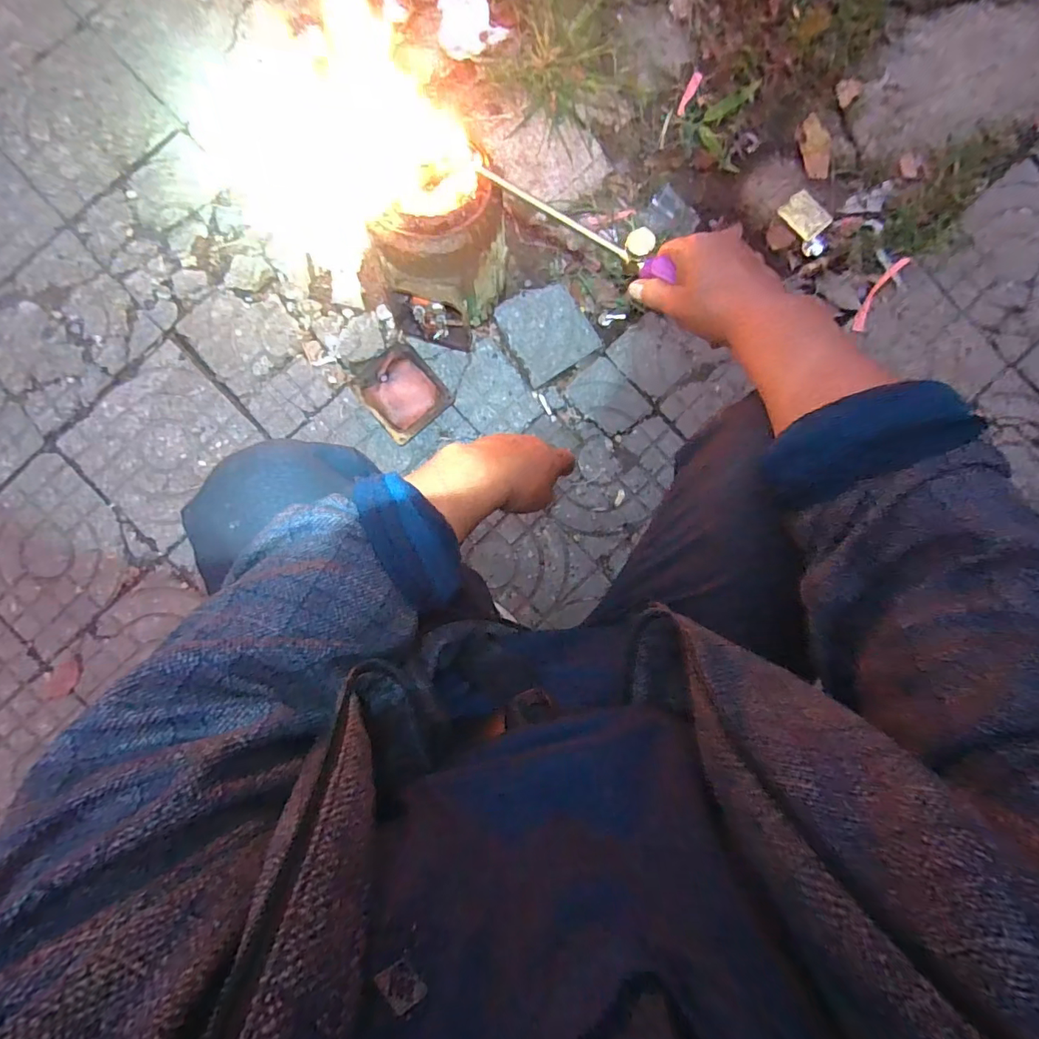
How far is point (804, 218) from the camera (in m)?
0.842
